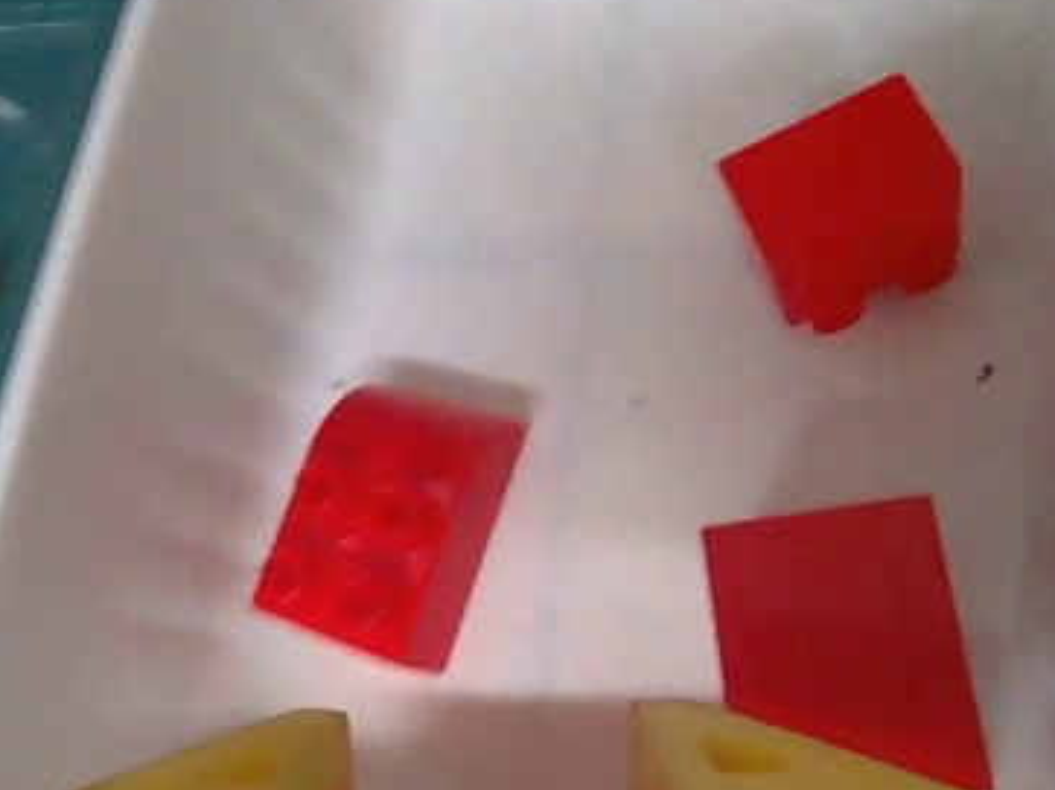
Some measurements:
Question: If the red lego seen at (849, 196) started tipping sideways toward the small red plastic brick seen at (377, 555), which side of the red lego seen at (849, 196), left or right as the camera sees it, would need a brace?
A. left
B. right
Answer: A

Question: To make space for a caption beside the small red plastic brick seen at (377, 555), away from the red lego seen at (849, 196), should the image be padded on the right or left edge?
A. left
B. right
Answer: A

